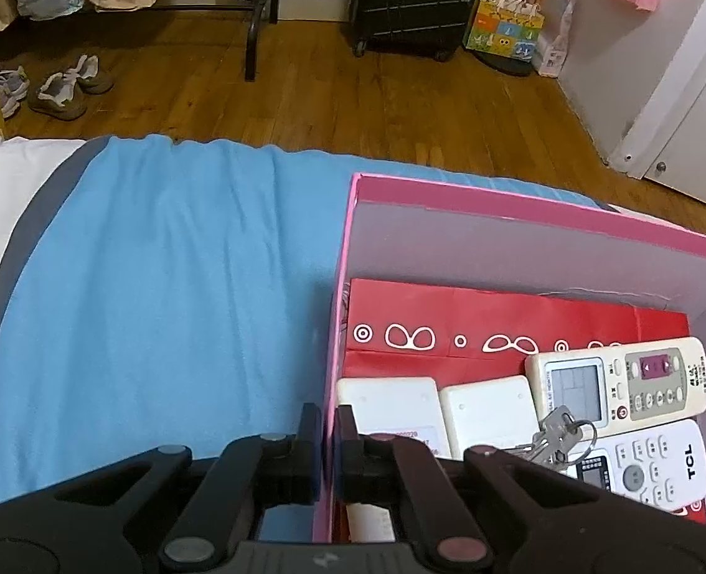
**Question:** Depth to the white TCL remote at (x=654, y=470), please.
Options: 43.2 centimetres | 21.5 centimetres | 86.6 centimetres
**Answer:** 21.5 centimetres

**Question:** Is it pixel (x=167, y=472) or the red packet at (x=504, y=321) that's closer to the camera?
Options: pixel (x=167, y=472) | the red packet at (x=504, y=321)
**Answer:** pixel (x=167, y=472)

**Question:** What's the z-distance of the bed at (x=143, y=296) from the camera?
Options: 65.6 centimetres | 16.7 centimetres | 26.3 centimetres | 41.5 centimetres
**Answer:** 26.3 centimetres

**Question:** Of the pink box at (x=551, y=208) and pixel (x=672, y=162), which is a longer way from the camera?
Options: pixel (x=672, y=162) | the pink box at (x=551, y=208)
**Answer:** pixel (x=672, y=162)

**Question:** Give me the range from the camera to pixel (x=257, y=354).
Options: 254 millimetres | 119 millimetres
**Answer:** 254 millimetres

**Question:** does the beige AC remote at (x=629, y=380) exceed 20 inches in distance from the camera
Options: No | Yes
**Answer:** No

